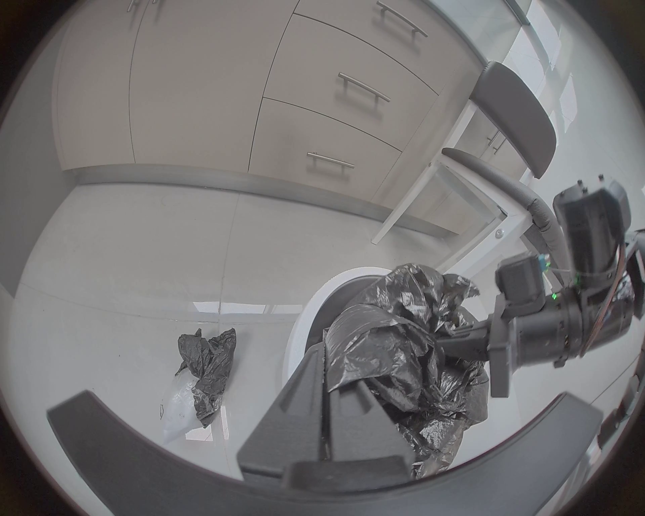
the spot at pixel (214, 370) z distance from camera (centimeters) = 19.8
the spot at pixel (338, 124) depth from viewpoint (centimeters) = 40.2
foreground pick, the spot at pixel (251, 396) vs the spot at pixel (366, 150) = spot at pixel (251, 396)
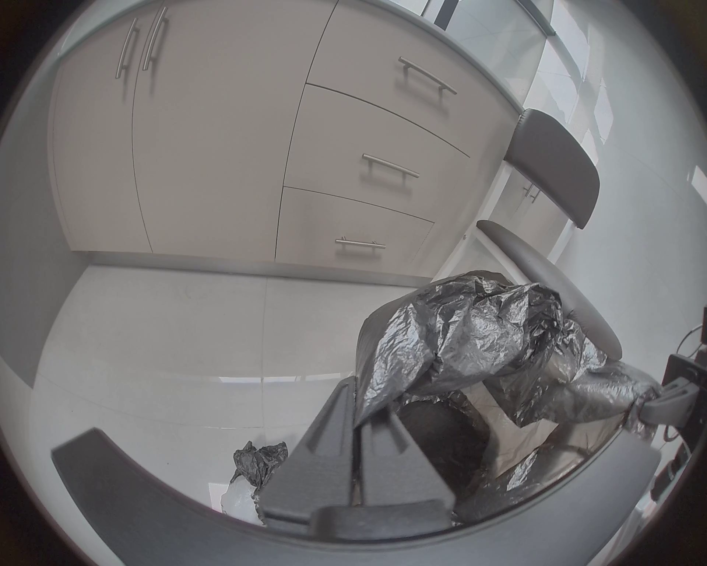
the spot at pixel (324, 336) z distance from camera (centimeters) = 53.3
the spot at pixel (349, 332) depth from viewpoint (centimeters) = 57.2
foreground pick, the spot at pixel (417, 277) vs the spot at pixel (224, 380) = spot at pixel (224, 380)
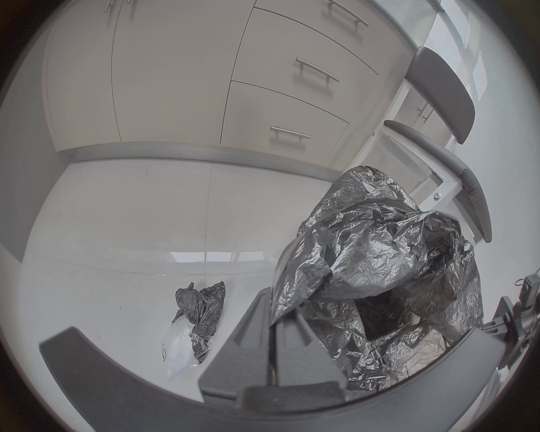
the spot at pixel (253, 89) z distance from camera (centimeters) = 33.8
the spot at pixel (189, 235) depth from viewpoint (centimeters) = 36.8
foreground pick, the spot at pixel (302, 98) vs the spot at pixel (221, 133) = spot at pixel (302, 98)
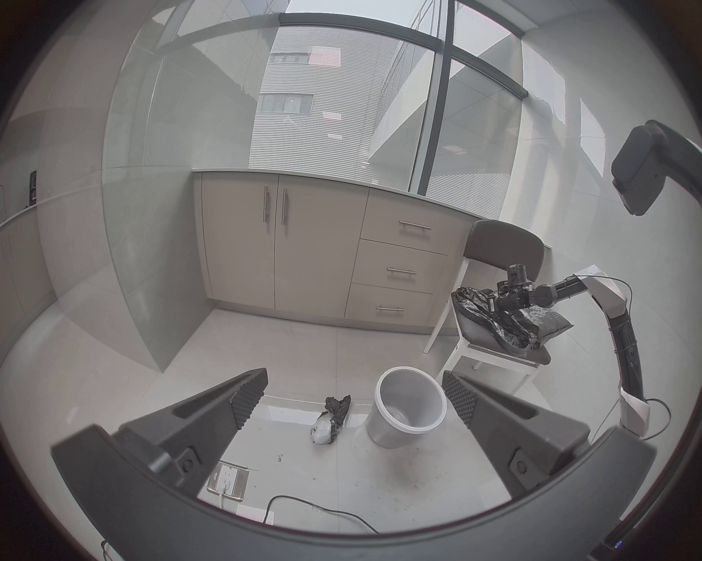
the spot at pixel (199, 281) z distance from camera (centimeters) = 82.6
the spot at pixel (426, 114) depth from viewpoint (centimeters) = 95.5
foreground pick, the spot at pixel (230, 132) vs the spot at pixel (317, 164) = spot at pixel (230, 132)
